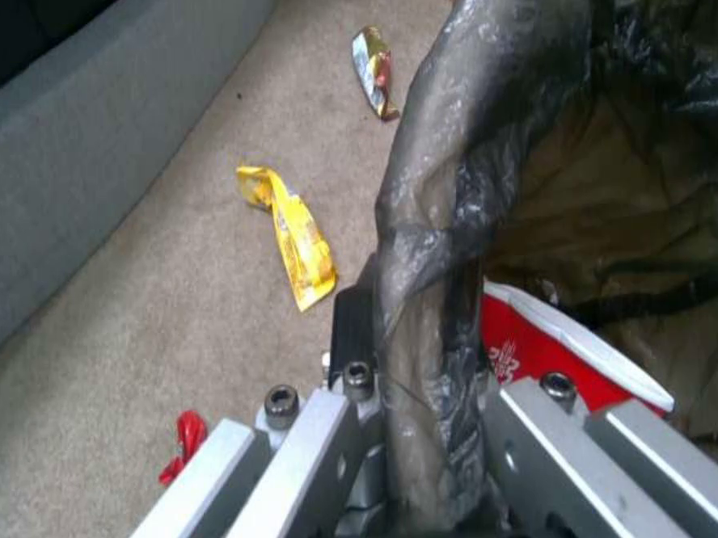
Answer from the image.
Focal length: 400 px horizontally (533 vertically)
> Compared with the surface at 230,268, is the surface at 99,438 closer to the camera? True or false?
true
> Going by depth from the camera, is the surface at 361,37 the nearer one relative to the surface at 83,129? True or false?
false
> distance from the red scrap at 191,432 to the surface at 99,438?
Estimated: 9.4 centimeters.
